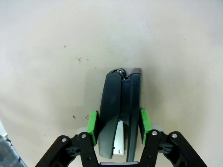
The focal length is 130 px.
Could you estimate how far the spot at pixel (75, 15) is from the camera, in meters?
0.134 meters
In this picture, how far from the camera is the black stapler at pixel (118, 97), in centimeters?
11.5 centimeters
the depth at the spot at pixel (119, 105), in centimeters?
11.6 centimeters
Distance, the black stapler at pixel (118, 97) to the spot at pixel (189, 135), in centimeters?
12.4 centimeters
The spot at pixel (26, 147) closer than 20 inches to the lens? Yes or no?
yes
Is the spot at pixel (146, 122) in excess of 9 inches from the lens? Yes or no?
no
